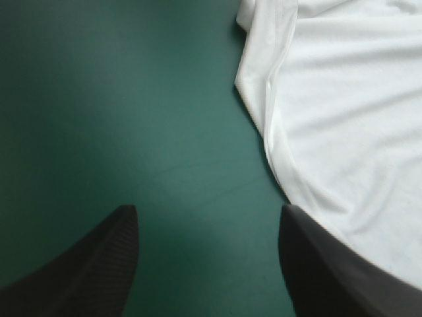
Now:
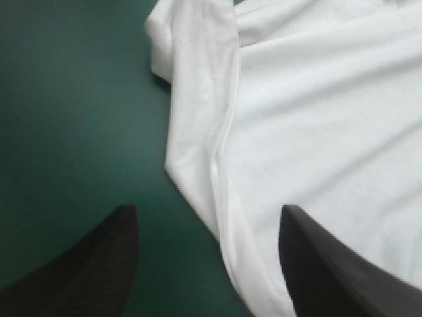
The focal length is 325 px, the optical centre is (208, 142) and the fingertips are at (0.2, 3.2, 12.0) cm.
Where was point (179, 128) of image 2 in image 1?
[250, 56]
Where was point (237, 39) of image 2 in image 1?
[296, 7]
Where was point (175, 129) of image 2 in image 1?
[247, 56]
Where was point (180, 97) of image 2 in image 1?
[254, 35]
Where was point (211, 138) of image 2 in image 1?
[268, 69]
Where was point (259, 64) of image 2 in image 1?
[307, 33]
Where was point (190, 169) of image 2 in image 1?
[252, 86]
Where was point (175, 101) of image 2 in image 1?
[250, 39]
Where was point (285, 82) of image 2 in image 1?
[323, 47]
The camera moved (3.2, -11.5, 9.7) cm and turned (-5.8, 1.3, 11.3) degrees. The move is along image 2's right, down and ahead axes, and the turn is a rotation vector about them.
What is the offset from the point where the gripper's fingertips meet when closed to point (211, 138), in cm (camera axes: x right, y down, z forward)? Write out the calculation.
Same point in image 1: (268, 69)
Lens distortion: small
With the camera's turn undone = (268, 69) rotated by (5.8, -1.3, -11.3) degrees = (243, 24)
Parallax in y = 24 - 138 = -114 px
Pixels from centre = 24 - 142 = -118 px
Depth = (focal length * move down - pixels from centre * move ahead) / parallax = (325 * (-11.5) - (-118) * 9.7) / (-114) = (-3737.5 - (-1144.6)) / (-114) = -2592.9 / (-114) = 22.7 cm
Right of the camera = (x - centre x) * depth / focal length = (211 - 208) * 22.7 / 325 = 0.2 cm
Down from the camera = (y - centre y) * depth / focal length = (138 - 142) * 22.7 / 325 = -0.3 cm
Offset = (right, down, depth) - fingertips = (0.2, -0.3, 22.7) - (0.2, 3.2, 12.0) = (0.0, -3.5, 10.7) cm
Between the fingers? no
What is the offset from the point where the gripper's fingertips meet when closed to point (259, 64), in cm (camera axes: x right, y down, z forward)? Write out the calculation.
Same point in image 1: (307, 33)
Lens distortion: small
With the camera's turn undone = (307, 33) rotated by (5.8, -1.3, -11.3) degrees = (276, -22)
Parallax in y = -22 - 64 = -86 px
Pixels from centre = -22 - 142 = -164 px
Depth = (focal length * move down - pixels from centre * move ahead) / parallax = (325 * (-11.5) - (-164) * 9.7) / (-86) = (-3737.5 - (-1590.8)) / (-86) = -2146.7 / (-86) = 25.0 cm
Right of the camera = (x - centre x) * depth / focal length = (259 - 208) * 25.0 / 325 = 3.9 cm
Down from the camera = (y - centre y) * depth / focal length = (64 - 142) * 25.0 / 325 = -6.0 cm
Offset = (right, down, depth) - fingertips = (3.9, -6.0, 25.0) - (0.2, 3.2, 12.0) = (3.7, -9.2, 13.0) cm
Between the fingers? no
